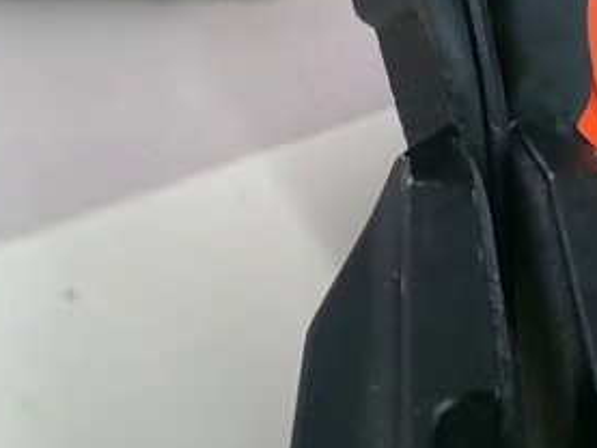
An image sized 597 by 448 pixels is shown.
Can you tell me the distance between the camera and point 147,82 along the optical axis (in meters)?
0.268

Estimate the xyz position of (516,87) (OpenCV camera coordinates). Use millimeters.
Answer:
(26, -16, 99)

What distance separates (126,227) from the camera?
0.223m

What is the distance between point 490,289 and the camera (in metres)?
0.068

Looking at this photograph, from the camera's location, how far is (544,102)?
10.1 cm

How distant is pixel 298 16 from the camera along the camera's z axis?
0.959 ft

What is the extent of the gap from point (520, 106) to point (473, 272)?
1.51 inches

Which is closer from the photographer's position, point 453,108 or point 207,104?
point 453,108

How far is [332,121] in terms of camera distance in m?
0.244

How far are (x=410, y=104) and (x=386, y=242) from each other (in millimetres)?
36

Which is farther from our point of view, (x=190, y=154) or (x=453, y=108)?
(x=190, y=154)

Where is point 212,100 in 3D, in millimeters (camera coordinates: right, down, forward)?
(-25, -37, 258)

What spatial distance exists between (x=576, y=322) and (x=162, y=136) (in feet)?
0.636

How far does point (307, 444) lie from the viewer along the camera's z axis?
2.47 inches

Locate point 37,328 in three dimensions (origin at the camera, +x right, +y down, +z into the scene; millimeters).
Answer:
(-58, 23, 205)

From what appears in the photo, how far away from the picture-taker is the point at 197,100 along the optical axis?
0.847 feet

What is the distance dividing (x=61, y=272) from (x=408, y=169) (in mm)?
148

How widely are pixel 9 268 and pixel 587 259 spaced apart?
0.175m

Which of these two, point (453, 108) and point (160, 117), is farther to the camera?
point (160, 117)

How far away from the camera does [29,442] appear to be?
0.607 feet

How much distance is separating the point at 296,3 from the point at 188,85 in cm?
5.9
